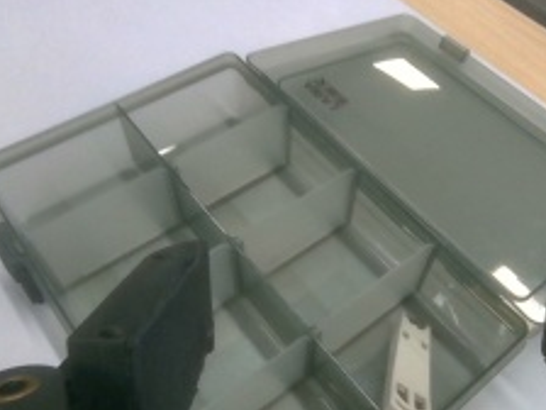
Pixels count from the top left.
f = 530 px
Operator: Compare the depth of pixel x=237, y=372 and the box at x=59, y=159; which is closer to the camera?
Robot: Pixel x=237, y=372
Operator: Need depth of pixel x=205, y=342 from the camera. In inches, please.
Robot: 3.8 inches
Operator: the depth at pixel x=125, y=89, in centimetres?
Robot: 32.0 centimetres
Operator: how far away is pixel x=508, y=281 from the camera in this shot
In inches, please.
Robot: 9.2 inches
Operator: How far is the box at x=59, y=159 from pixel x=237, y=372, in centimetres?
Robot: 12.4 centimetres
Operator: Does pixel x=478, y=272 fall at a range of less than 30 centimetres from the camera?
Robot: Yes
